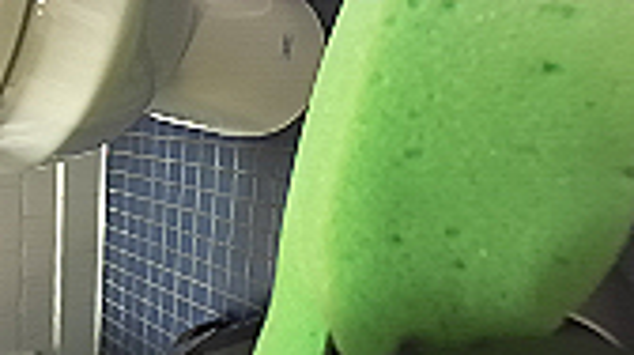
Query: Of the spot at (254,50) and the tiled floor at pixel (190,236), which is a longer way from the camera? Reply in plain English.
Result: Of the spot at (254,50) and the tiled floor at pixel (190,236), the one farther from the camera is the tiled floor at pixel (190,236).
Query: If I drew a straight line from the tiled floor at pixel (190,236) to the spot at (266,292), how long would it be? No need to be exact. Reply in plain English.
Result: The direct distance between the tiled floor at pixel (190,236) and the spot at (266,292) works out to 22 cm.
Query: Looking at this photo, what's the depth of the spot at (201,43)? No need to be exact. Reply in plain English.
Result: Along the camera's viewing axis, the spot at (201,43) is 37 cm out.
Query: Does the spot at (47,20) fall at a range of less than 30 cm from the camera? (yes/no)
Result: Yes
